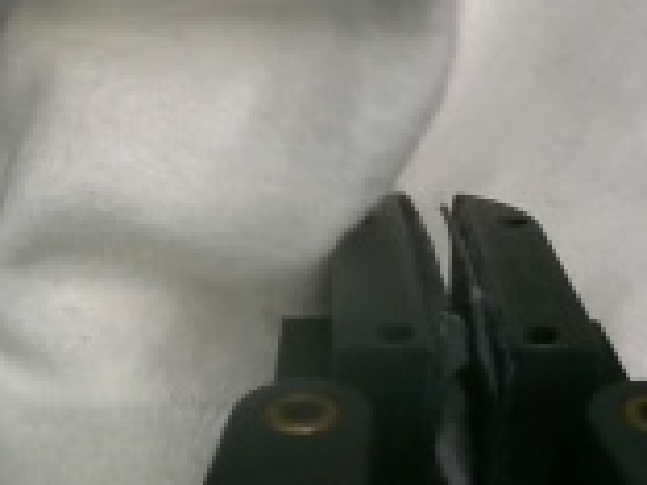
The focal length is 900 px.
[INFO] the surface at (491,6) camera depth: 12.4 centimetres.
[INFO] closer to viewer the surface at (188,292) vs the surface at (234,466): The surface at (234,466).
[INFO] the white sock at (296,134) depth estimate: 8.7 centimetres.
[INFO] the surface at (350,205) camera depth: 8.8 centimetres.
